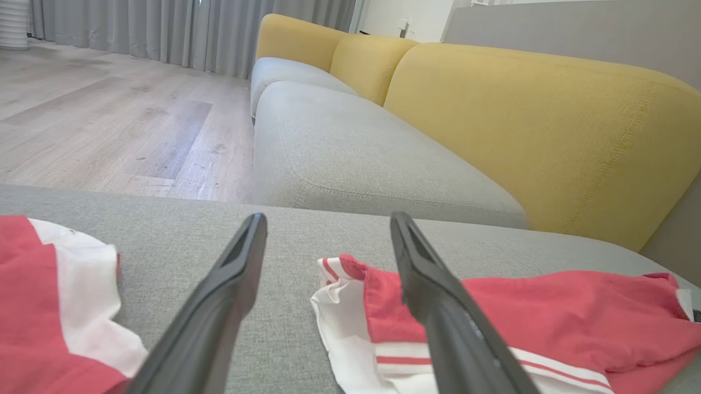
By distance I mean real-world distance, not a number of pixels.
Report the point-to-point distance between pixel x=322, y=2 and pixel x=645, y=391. A string stretched from pixel x=322, y=2 to pixel x=645, y=391 would measure 362 centimeters.
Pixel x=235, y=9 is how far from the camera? The image puts pixel x=235, y=9 at a depth of 295 centimeters.
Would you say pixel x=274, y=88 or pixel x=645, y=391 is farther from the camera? Comparing pixel x=274, y=88 with pixel x=645, y=391, the object at greater depth is pixel x=274, y=88.
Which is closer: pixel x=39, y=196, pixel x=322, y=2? Comparing pixel x=39, y=196 with pixel x=322, y=2, the nearer to the camera is pixel x=39, y=196.
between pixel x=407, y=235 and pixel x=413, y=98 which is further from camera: In terms of distance to the camera, between pixel x=407, y=235 and pixel x=413, y=98 the larger belongs to pixel x=413, y=98.
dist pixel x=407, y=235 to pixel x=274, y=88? The distance from pixel x=407, y=235 to pixel x=274, y=88 is 129 centimeters.
